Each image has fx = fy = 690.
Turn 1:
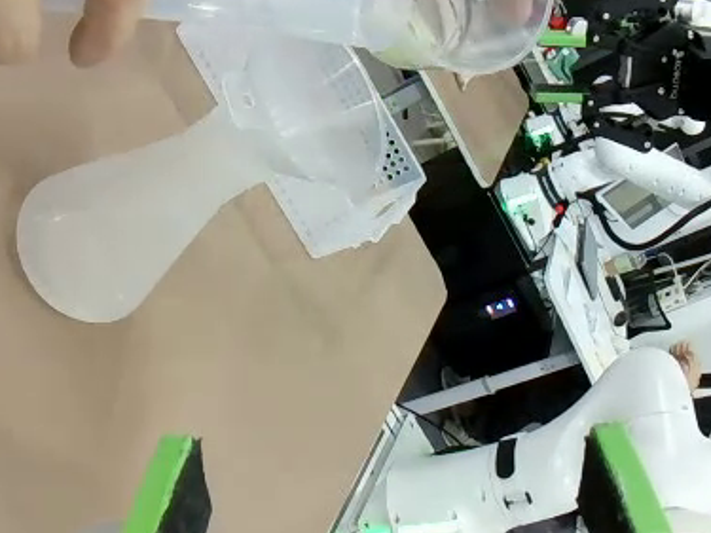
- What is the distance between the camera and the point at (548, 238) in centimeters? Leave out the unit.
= 195.9
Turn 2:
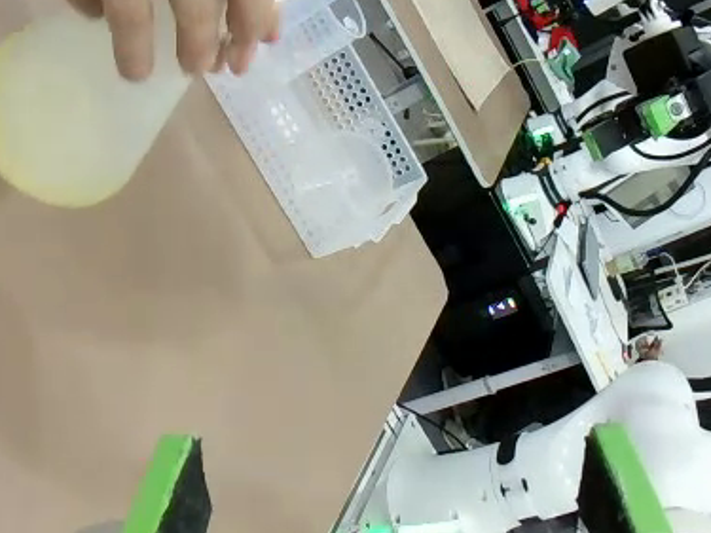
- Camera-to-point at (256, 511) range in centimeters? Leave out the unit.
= 48.4
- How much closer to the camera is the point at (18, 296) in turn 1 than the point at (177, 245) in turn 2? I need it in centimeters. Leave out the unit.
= 14.0
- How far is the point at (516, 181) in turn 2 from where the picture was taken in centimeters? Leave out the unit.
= 185.8
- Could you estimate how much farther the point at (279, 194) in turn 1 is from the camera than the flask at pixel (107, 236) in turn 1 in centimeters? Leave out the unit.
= 19.7
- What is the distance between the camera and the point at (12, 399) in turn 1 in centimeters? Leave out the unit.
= 35.7
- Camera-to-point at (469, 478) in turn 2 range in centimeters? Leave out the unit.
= 79.8
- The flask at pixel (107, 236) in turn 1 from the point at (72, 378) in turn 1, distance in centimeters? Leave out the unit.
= 11.2
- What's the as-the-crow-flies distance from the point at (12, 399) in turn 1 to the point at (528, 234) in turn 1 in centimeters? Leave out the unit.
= 164.3
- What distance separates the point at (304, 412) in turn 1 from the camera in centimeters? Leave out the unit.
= 58.0
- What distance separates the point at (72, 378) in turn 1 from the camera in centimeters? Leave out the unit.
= 40.0
